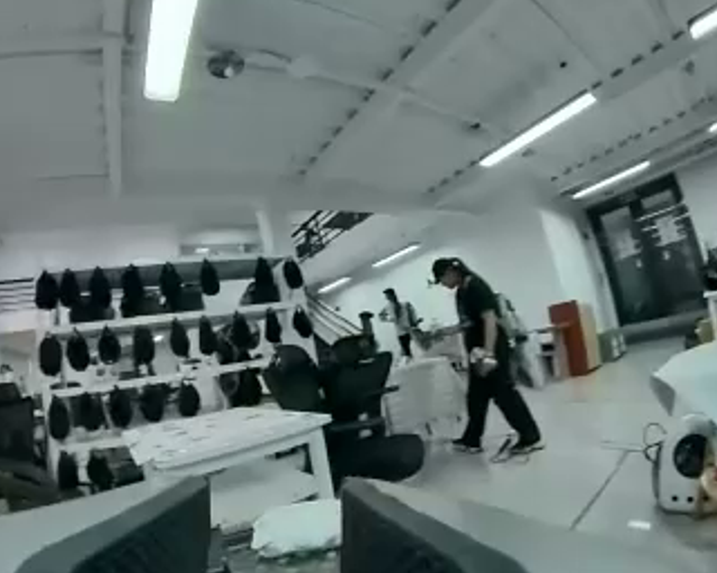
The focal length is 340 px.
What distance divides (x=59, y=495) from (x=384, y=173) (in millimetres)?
4169

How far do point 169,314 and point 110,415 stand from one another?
0.787 meters

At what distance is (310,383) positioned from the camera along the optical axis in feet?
6.041

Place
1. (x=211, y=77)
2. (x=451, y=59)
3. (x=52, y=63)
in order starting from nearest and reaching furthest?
(x=52, y=63), (x=211, y=77), (x=451, y=59)

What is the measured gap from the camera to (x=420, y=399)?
2728 mm

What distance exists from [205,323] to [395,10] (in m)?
2.387

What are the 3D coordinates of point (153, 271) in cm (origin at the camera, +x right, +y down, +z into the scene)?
(-142.3, -12.5, 211.0)

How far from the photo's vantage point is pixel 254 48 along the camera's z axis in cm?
185.5

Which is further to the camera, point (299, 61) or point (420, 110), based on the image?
point (420, 110)

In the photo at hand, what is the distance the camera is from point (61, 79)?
142.9 cm

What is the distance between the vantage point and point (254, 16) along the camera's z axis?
163.5 centimetres

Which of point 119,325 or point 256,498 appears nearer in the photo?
point 256,498

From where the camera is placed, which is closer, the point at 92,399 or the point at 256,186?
the point at 92,399

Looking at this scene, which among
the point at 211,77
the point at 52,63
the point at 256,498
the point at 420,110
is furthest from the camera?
the point at 420,110

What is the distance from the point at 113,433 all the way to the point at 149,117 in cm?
230.1

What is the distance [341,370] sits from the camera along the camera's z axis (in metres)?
1.920

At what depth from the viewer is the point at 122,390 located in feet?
5.770

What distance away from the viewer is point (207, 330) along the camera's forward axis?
216.5cm

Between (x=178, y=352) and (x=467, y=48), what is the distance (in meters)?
2.986

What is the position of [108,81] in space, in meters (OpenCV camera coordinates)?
(-1.344, -1.234, 1.473)

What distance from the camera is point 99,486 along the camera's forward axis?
1.508 m

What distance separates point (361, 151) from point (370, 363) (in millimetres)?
2269

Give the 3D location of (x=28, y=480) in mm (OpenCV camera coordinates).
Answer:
(-1912, 1165, 1228)
